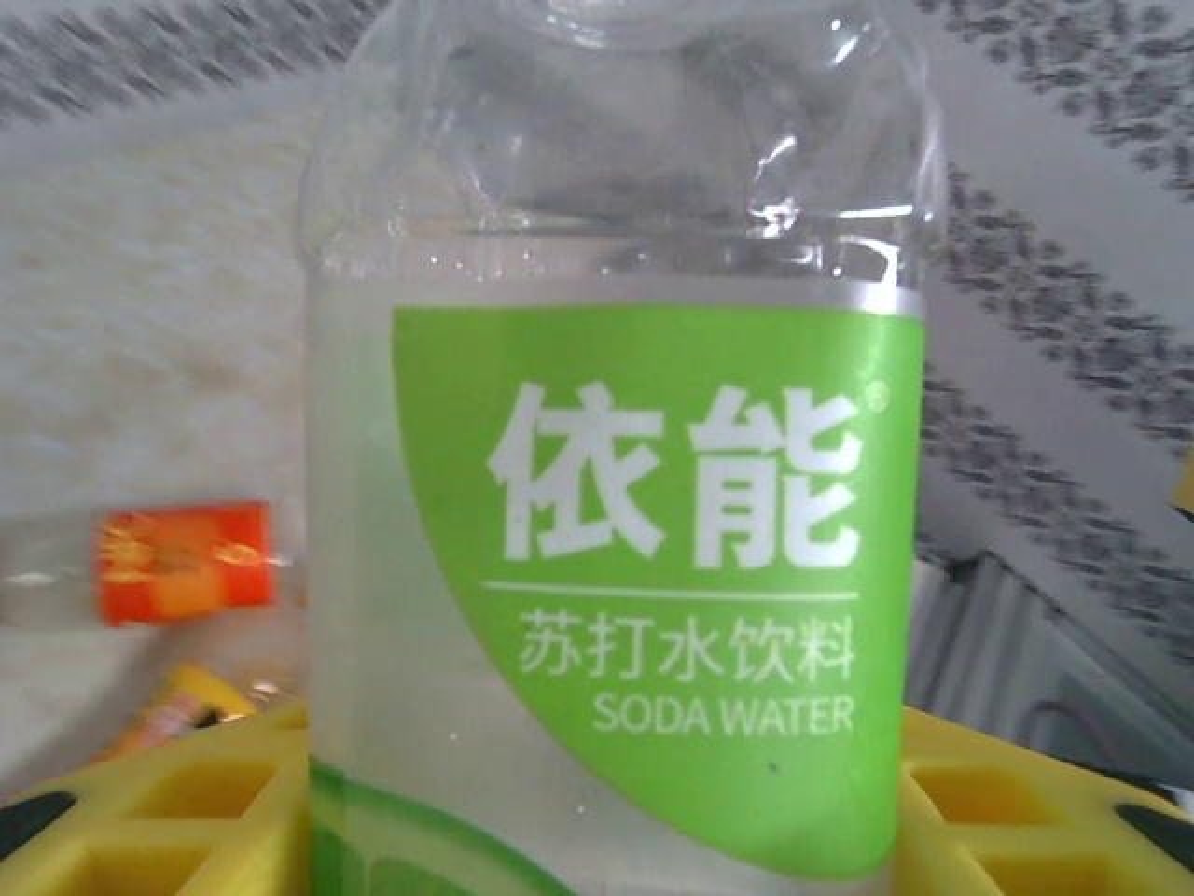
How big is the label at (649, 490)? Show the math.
Real span ~ 3.4 cm
Endpoints: (633, 801), (660, 307)
Span in the image = sqrt((660 - 633)**2 + (801 - 307)**2) = 495 px
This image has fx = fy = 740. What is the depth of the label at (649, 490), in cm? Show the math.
Depth = focal length * real span / span in the image = 740 * 3.4 / 495 = 5.1 cm
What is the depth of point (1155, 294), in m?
0.507
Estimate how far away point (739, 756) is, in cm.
5.1
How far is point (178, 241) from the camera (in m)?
0.534
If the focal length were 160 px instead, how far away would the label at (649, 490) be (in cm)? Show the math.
Depth = focal length * real span / span in the image = 160 * 3.4 / 495 = 1.1 cm
